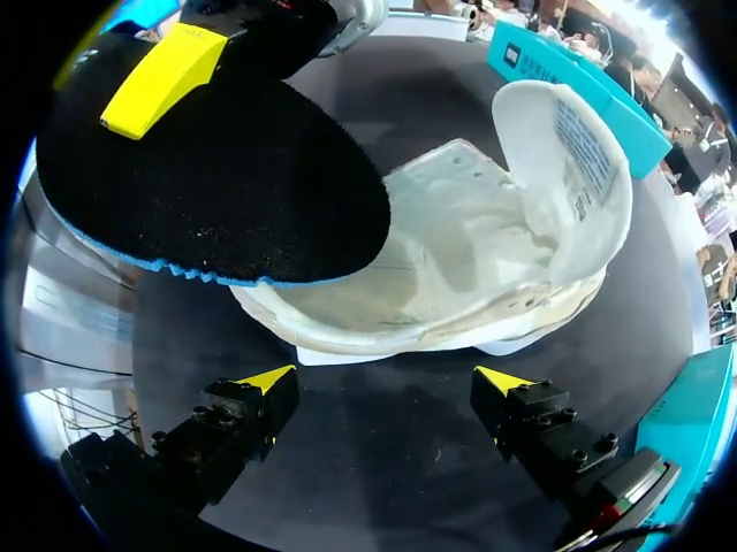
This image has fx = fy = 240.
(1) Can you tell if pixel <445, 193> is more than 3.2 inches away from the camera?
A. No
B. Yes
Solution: B
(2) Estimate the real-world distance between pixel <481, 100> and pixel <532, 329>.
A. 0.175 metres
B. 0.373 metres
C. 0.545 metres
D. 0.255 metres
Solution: B
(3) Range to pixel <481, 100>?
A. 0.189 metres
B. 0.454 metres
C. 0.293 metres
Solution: C
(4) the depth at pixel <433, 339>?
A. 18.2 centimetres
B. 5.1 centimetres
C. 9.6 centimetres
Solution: C
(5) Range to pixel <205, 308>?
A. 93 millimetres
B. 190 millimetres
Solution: B
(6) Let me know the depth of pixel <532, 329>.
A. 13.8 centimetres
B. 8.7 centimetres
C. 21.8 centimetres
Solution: A
